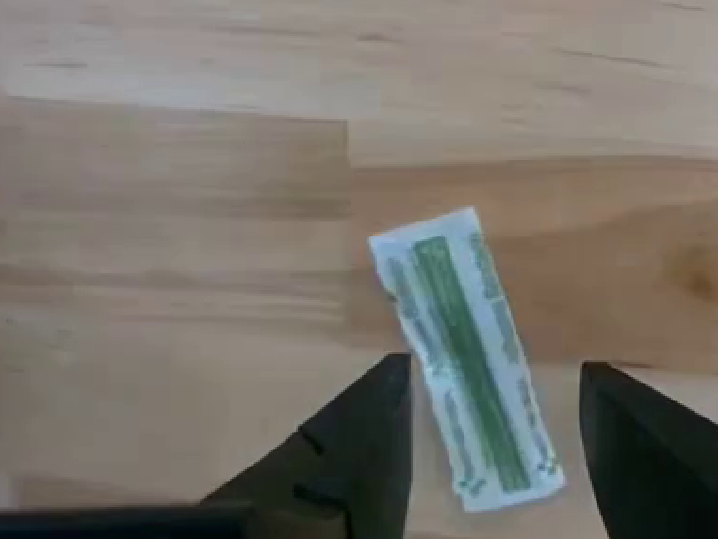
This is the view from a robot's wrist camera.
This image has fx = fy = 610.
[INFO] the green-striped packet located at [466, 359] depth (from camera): 11.5 centimeters.
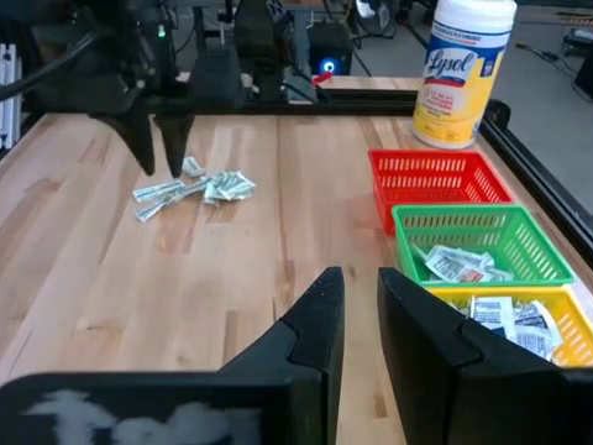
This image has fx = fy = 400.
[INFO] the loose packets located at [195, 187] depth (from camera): 52.7 centimeters.
